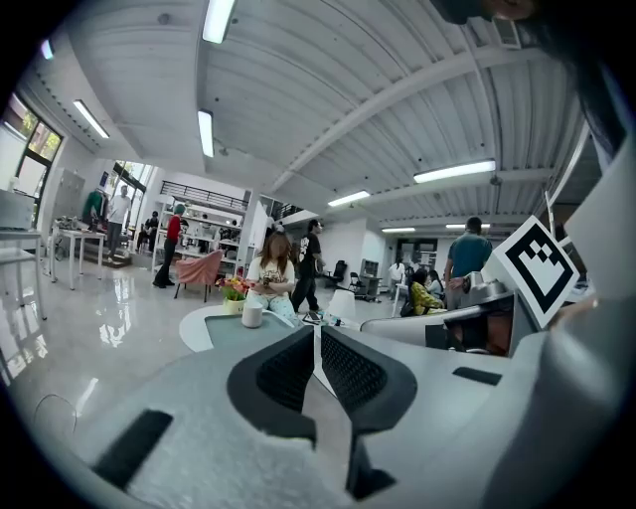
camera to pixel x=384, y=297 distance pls About 4948 millimetres
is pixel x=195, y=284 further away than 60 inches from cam Yes
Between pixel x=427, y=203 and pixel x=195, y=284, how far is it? About 5758 millimetres
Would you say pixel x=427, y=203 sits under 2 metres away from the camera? No
